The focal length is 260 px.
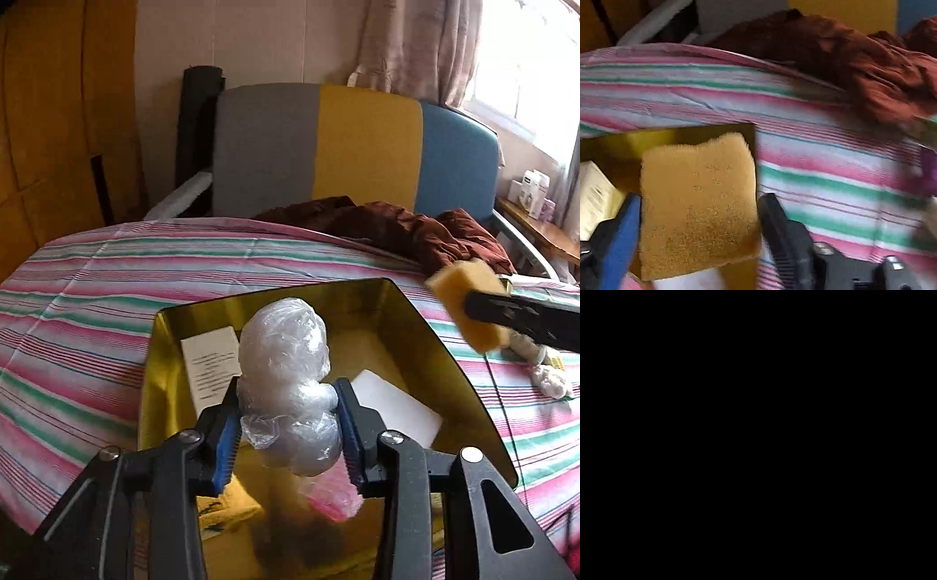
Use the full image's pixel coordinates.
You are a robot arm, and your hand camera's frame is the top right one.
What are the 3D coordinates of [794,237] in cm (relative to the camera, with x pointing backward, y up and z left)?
(-8.9, -3.3, -1.4)

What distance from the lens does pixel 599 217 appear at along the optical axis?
24.9cm

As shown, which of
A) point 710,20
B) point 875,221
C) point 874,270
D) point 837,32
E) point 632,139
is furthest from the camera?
point 710,20

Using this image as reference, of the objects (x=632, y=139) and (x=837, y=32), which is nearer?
(x=632, y=139)

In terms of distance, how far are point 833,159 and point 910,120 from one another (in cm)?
11.8

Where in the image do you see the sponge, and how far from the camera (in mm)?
(697, 196), 110 mm

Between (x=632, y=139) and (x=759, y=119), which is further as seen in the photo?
(x=759, y=119)

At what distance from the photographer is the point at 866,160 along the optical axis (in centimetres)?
28.9

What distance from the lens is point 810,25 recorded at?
372 mm

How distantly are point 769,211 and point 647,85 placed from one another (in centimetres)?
41.0

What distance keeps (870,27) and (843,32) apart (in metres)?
0.546

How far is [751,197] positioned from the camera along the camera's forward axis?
0.115m

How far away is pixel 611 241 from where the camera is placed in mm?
73

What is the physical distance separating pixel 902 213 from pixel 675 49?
506mm

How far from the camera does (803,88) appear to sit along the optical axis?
1.238 ft

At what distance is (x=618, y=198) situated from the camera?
0.283 metres

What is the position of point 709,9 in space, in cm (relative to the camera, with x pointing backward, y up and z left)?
(-89.4, 53.1, 17.1)

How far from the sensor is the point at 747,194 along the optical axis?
0.115 m
